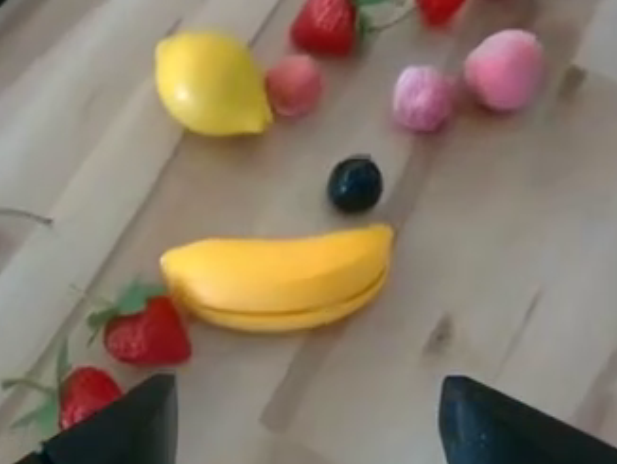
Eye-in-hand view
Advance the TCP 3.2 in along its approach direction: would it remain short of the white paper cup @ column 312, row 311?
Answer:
No white paper cup visible
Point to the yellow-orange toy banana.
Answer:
column 279, row 273
